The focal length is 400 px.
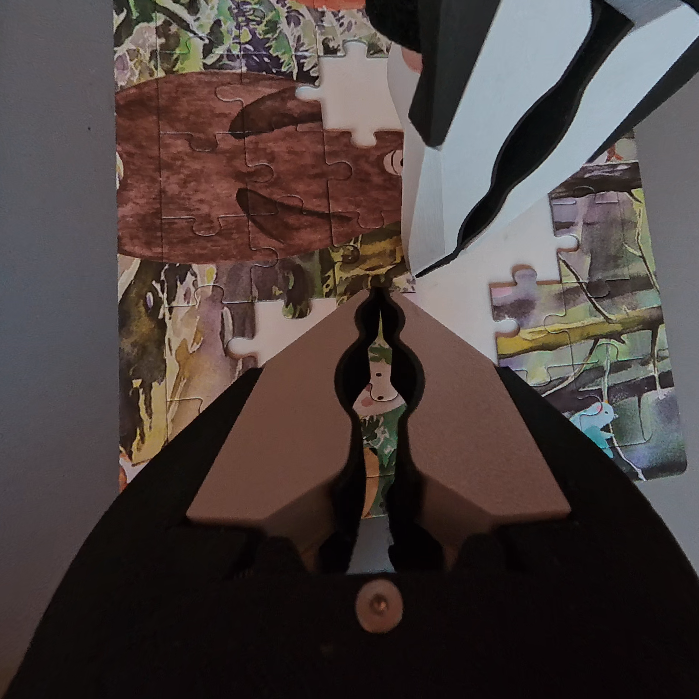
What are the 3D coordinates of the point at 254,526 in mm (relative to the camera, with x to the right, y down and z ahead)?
(-14, 27, 67)

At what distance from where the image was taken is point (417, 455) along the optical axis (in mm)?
74

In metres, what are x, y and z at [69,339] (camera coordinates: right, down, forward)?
(-0.098, -0.005, 0.153)

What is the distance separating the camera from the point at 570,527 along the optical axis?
6.1 cm

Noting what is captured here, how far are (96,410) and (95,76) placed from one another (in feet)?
0.417

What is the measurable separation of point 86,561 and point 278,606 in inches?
1.25

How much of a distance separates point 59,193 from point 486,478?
17.6 cm

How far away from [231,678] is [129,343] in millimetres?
130

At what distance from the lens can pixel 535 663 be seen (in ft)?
0.150

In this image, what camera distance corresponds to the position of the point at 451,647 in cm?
4.8

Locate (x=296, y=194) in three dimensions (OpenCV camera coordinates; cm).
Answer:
(-2.0, -6.2, 15.8)

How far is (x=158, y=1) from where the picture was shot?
0.161 m

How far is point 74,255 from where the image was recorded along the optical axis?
15.5 cm

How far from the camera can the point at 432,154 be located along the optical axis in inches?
3.73

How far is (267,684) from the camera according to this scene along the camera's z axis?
47mm

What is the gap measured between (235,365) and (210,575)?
0.325 feet

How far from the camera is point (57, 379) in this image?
153 millimetres
